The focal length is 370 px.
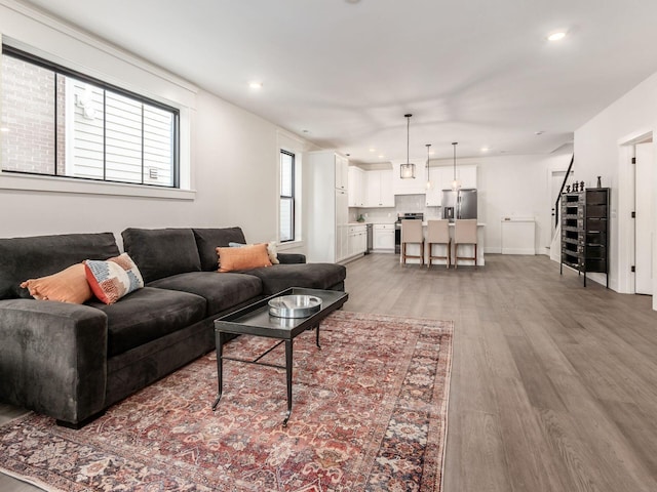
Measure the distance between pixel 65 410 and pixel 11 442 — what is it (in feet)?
0.76

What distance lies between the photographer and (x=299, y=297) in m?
2.56

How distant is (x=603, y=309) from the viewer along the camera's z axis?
13.0 ft

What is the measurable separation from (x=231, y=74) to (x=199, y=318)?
2683 mm

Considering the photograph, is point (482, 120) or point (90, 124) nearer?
point (90, 124)

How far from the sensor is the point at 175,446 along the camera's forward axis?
163cm

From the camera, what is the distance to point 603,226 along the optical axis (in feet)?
17.0

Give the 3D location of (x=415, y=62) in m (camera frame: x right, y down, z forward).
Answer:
(0.86, -1.82, 3.62)

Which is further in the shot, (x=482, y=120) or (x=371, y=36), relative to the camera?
(x=482, y=120)

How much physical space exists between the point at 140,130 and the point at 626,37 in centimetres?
455

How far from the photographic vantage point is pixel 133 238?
10.3ft

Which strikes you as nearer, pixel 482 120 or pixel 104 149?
pixel 104 149

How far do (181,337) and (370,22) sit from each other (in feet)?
8.99

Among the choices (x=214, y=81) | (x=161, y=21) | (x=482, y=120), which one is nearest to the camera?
(x=161, y=21)

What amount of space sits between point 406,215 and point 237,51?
7.33 metres

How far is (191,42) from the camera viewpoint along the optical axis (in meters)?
3.20

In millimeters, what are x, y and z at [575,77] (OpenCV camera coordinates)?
(2732, -1869, 4051)

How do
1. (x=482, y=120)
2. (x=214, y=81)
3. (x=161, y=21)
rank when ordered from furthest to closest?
1. (x=482, y=120)
2. (x=214, y=81)
3. (x=161, y=21)

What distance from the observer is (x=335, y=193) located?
705 cm

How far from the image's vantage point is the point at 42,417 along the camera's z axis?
1866mm

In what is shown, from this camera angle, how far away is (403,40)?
10.5 feet

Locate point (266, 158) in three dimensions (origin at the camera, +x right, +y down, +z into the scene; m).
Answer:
(-0.96, -1.36, 5.65)

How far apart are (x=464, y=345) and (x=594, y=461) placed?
1.38 meters
